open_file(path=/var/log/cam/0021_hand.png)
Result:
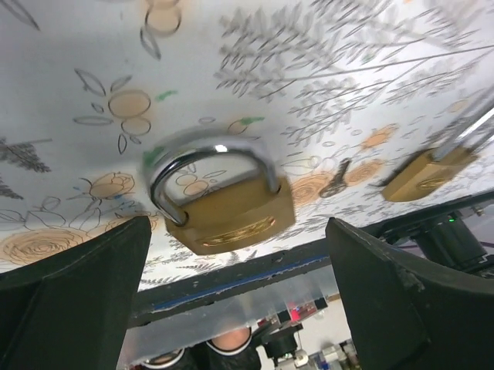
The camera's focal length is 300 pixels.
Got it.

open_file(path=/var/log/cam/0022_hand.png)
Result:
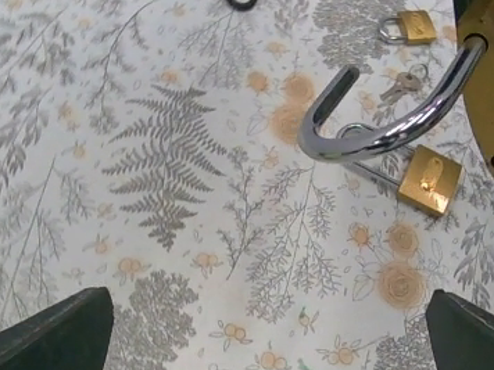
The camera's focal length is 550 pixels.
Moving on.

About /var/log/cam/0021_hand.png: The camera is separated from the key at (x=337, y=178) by 191 mm.
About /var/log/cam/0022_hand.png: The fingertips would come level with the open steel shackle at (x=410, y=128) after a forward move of 52 mm.
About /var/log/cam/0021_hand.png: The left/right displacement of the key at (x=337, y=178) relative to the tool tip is 62 mm right.
